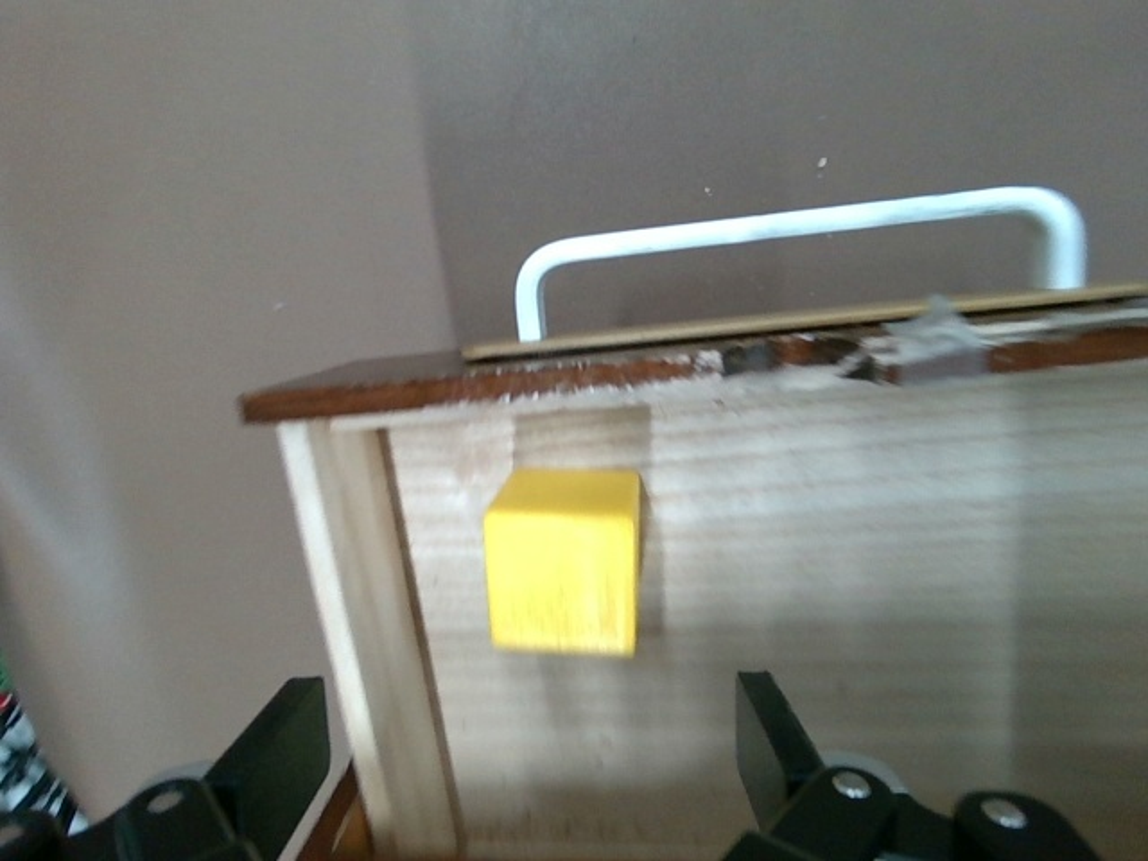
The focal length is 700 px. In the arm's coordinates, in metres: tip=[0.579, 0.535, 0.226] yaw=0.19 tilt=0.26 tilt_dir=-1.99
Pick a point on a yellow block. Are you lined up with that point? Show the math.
Yellow block: at (560, 528)
Spot straight below the gripper: (572, 555)
Offset right in the picture: about -0.003 m
Offset up in the picture: about 0.009 m
Picture right, in the arm's axes = (cos(yaw), sin(yaw)) = (cos(0.19), sin(0.19)) = (0.982, 0.189)
Picture up, in the arm's axes = (-sin(yaw), cos(yaw)) = (-0.189, 0.982)
Move = offset right * picture right + offset up * picture up = -0.003 * (0.982, 0.189) + 0.009 * (-0.189, 0.982) = (-0.005, 0.008) m
New position = tip + move = (0.579, 0.535) + (-0.005, 0.008) = (0.574, 0.543) m
Distance to move = sqrt((-0.005)^2 + 0.008^2) = 0.009 m
Lined up (within 0.02 m)? 0.009 < 0.02, so yes
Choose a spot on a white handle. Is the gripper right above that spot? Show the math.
White handle: at (1062, 255)
Spot straight below the gripper: (572, 555)
Offset right in the picture: about 0.148 m
Offset up in the picture: about 0.092 m
Picture right, in the arm's axes = (cos(yaw), sin(yaw)) = (cos(0.19), sin(0.19)) = (0.982, 0.189)
Picture up, in the arm's axes = (-sin(yaw), cos(yaw)) = (-0.189, 0.982)
Move = offset right * picture right + offset up * picture up = 0.148 * (0.982, 0.189) + 0.092 * (-0.189, 0.982) = (0.128, 0.118) m
New position = tip + move = (0.579, 0.535) + (0.128, 0.118) = (0.707, 0.653) m
Distance to move = sqrt(0.128^2 + 0.118^2) = 0.174 m
Lined up (within 0.02 m)? 0.174 >= 0.02, so no
